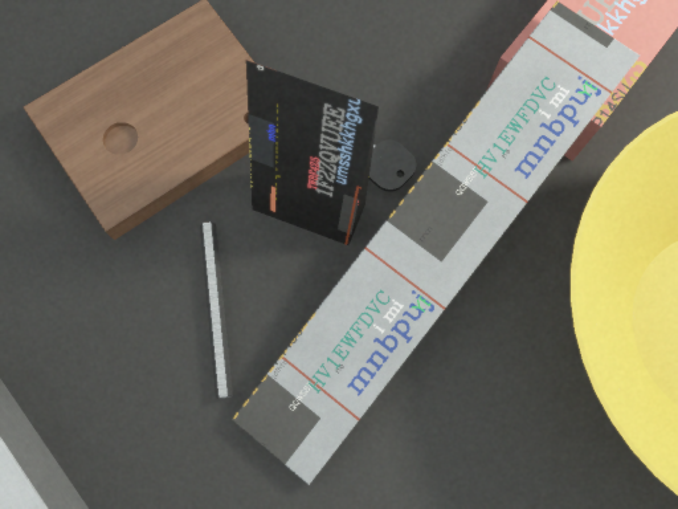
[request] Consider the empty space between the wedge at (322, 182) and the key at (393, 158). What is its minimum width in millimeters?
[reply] 11
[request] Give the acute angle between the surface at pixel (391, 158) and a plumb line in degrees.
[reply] 90
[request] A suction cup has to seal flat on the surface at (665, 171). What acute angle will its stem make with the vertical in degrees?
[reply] 51
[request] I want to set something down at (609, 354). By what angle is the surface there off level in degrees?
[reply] 50
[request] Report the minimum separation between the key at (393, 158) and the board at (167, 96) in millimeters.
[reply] 23
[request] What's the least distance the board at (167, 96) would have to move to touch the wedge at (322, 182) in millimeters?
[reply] 13
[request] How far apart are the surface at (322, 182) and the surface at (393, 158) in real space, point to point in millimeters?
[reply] 62
